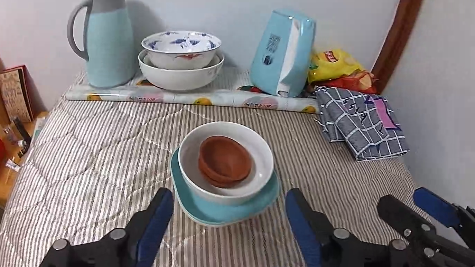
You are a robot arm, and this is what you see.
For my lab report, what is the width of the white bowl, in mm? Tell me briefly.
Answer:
About 119 mm.
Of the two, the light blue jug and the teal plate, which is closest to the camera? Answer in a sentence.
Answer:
The teal plate is closer to the camera.
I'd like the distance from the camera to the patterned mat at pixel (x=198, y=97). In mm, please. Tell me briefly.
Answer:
About 431 mm.
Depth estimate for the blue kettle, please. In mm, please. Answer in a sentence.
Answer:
The blue kettle sits about 432 mm away.
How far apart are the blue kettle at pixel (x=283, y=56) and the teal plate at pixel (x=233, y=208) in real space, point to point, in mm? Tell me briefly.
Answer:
Estimated: 340 mm.
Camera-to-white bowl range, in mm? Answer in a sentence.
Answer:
It's roughly 278 mm from the lens.
